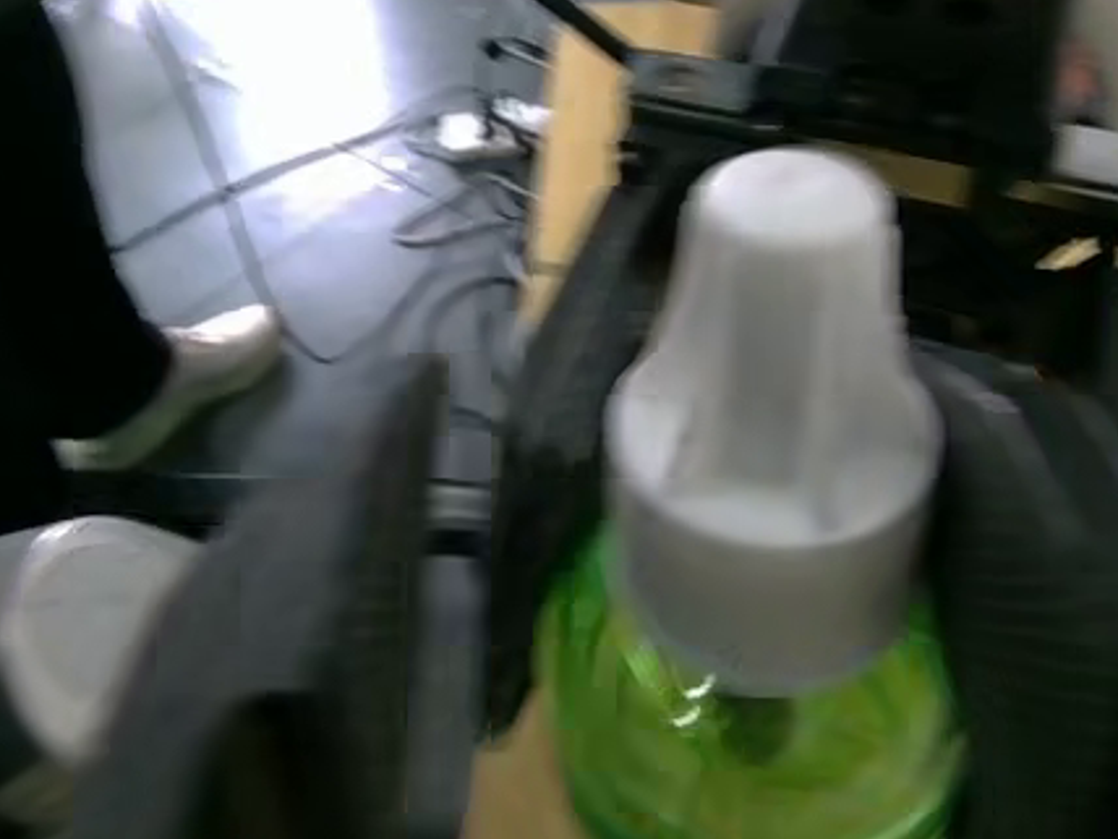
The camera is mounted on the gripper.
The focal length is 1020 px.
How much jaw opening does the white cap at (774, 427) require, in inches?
approximately 1.1 inches
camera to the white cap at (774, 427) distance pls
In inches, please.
approximately 3.2 inches
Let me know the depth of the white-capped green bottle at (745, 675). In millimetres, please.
approximately 87 millimetres
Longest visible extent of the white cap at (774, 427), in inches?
approximately 1.8 inches
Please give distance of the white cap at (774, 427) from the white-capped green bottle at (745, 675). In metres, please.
approximately 0.023 metres
